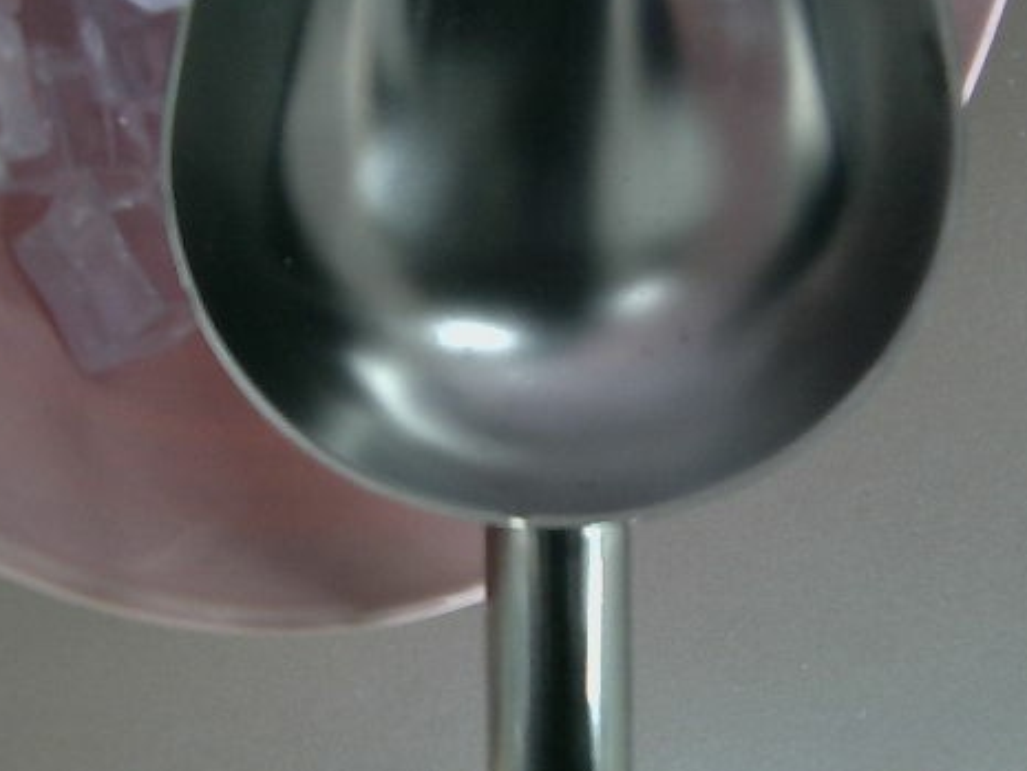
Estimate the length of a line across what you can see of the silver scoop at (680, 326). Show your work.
Physical size ≈ 7.9 cm
Endpoints: (295, 437), (930, 255)
Apparent size = √((930 − 295)² + (437 − 255)²) = 661 px
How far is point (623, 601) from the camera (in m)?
0.125
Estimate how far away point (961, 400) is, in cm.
25.3
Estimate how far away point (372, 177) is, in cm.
14.0
